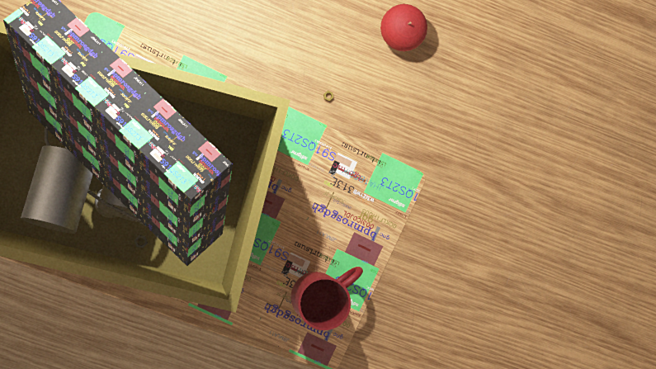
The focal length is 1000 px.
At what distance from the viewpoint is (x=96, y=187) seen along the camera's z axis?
136.6cm

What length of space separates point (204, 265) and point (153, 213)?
28.7cm

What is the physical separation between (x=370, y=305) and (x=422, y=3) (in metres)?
0.44

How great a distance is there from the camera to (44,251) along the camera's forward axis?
3.933 feet

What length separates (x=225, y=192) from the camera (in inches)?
41.54

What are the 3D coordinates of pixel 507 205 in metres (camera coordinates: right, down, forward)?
(0.262, 0.031, 1.452)

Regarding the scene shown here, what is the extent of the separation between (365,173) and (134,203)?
39.5cm

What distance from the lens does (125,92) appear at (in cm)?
100.7

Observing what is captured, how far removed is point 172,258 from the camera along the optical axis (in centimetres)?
137.9

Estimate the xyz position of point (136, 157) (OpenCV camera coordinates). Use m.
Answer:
(-0.194, -0.028, 1.007)

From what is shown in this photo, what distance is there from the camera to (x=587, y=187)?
1469mm

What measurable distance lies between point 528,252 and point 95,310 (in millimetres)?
966

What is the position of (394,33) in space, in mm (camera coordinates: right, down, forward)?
(92, -208, 1375)

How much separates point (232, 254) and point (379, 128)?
0.938 ft

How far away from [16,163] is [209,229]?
382mm

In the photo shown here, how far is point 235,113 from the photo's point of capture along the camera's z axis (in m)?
1.39

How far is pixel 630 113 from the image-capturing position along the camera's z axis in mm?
1480

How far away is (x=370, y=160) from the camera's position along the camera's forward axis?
1423mm
